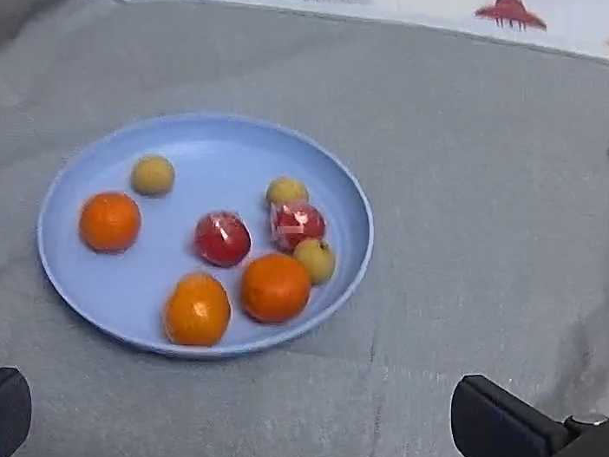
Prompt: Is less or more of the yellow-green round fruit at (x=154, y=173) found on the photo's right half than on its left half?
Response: less

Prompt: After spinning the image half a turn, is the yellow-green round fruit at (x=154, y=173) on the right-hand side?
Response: yes

